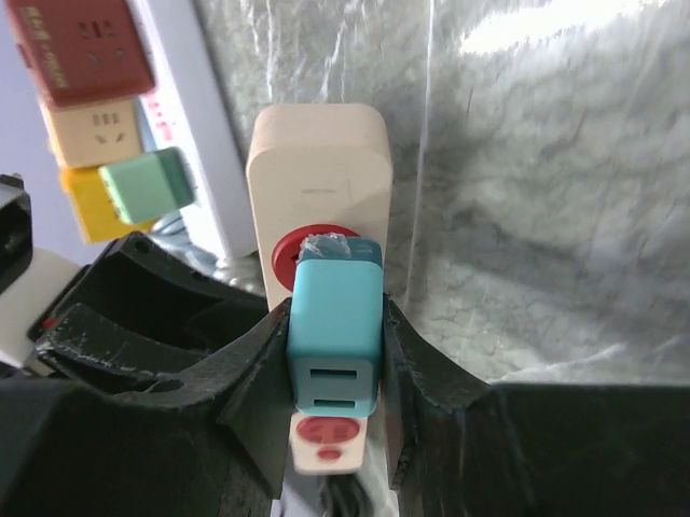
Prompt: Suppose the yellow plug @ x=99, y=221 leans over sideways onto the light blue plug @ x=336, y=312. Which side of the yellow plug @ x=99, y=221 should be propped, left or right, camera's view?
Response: Right.

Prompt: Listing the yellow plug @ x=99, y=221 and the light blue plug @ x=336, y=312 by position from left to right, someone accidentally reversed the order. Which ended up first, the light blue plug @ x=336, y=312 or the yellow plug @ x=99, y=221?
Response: The light blue plug.

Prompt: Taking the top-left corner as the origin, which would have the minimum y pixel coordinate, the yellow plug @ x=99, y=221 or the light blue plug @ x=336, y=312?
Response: The yellow plug.

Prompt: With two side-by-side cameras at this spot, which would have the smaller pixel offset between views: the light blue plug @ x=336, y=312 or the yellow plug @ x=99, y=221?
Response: The yellow plug.

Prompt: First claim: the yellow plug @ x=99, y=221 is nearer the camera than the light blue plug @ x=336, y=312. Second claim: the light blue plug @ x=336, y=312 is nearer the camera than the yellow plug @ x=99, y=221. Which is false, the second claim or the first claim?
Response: The first claim.

